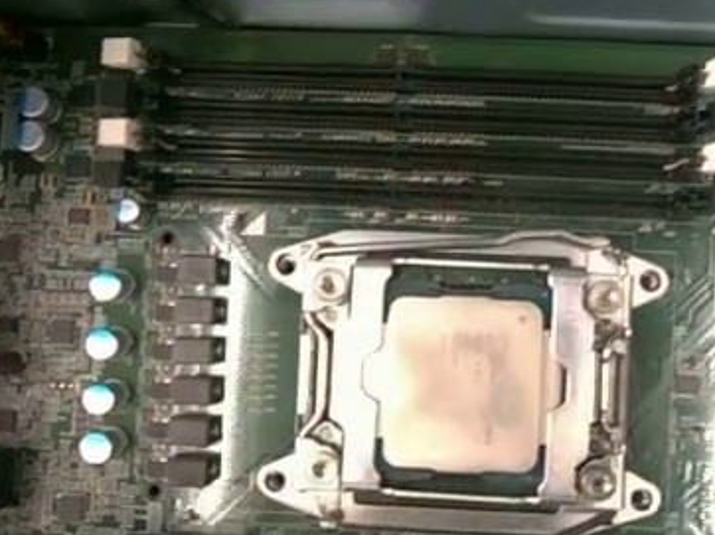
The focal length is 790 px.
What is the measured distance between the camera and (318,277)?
19.8cm

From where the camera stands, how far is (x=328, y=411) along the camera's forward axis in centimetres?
19.8

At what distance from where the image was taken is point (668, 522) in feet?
0.63

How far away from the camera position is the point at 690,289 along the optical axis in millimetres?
196

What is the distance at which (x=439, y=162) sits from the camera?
0.20m

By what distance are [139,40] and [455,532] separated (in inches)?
6.02

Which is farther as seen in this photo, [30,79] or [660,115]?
[30,79]

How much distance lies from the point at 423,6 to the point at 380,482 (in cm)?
12.0

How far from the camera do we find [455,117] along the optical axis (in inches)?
7.98

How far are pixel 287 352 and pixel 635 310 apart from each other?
0.296 ft

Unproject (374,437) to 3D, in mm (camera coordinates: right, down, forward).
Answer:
(4, 42, 194)

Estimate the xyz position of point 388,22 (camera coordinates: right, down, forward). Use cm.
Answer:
(0.8, -6.4, 20.7)

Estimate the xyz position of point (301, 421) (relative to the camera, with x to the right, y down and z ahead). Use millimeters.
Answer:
(-14, 39, 199)

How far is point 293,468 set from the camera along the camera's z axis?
0.658ft

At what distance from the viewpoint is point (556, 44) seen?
0.666ft

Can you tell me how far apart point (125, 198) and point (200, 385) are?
5.1 cm

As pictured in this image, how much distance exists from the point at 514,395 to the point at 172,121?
11.2 centimetres

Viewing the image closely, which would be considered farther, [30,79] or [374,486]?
[30,79]

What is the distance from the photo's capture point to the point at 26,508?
0.684ft

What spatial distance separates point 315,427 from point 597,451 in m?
0.07
